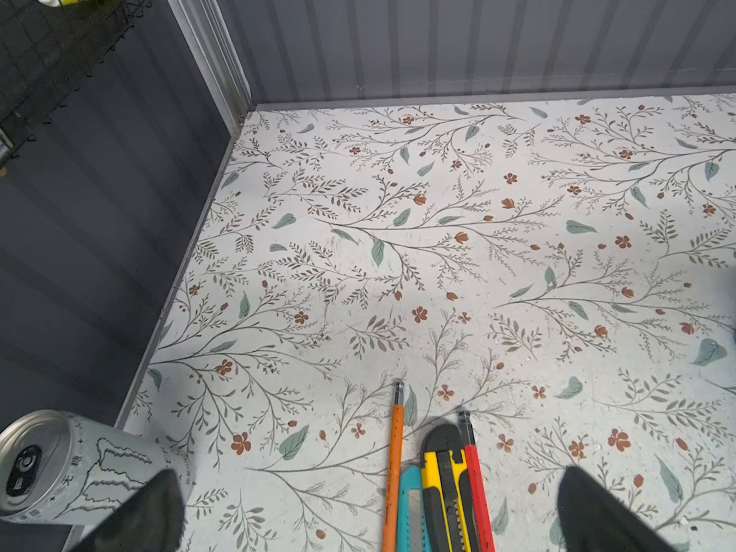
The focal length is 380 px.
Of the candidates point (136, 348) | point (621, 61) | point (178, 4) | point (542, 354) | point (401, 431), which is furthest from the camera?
point (621, 61)

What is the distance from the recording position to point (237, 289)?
443mm

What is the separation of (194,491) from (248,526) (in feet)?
0.19

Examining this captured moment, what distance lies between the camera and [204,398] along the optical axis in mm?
381

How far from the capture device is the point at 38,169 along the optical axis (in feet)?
1.10

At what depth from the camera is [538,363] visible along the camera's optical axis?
1.185ft

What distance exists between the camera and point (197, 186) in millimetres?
563

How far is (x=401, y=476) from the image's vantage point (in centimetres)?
32.0

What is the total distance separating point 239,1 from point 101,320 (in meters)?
0.44

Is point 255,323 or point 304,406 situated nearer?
point 304,406

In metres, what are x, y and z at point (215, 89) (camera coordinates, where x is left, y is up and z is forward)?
(0.241, 0.276, 0.599)

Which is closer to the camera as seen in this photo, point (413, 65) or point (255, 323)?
point (255, 323)

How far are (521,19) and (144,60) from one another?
0.49 m

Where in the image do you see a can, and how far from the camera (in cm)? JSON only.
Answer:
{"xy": [71, 471], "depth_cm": 22.1}

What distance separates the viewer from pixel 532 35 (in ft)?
1.73

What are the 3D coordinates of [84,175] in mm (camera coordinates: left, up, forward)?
(283, 94, 379)

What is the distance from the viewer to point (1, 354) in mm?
309

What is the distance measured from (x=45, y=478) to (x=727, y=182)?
26.38 inches
